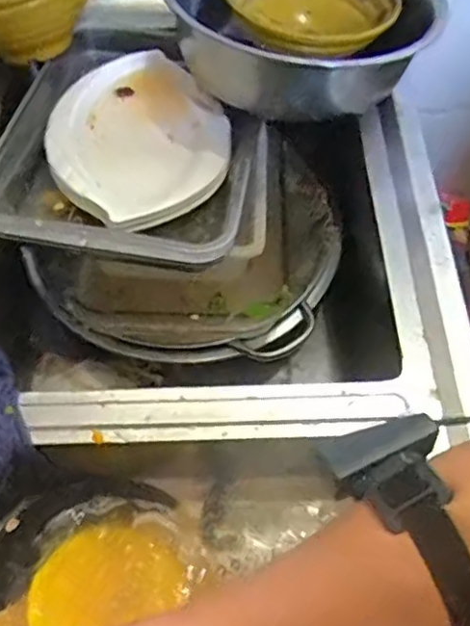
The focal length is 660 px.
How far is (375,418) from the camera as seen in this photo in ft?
1.89

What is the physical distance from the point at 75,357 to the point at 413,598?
23.43 inches

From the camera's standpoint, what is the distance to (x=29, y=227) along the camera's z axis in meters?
0.64

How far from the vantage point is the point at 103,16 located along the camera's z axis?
945mm

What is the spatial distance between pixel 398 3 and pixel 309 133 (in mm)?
189

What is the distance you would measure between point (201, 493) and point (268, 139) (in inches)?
15.91

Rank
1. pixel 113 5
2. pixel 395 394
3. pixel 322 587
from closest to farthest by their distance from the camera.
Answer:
pixel 322 587 < pixel 395 394 < pixel 113 5

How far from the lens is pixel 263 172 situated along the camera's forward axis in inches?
30.86

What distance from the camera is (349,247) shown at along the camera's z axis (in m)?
0.84

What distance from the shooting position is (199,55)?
0.74m

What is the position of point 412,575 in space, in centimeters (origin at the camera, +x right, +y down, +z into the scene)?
(8.4, 12.4, 30.9)

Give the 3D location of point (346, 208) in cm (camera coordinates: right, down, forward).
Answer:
(13.5, -12.6, 81.3)

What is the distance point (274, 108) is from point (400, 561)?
1.869ft

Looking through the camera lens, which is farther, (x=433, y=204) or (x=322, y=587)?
(x=433, y=204)

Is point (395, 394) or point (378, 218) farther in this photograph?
point (378, 218)

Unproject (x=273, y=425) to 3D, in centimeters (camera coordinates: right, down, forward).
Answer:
(3.3, 9.8, 57.2)

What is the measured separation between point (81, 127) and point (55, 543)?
1.479 feet

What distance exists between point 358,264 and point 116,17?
1.590ft

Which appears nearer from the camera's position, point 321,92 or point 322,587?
point 322,587

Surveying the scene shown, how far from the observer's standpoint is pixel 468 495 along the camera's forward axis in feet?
1.04

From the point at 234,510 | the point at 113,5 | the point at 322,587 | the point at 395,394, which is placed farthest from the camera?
the point at 113,5

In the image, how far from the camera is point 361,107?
740 mm

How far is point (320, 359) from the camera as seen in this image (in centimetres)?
85.5
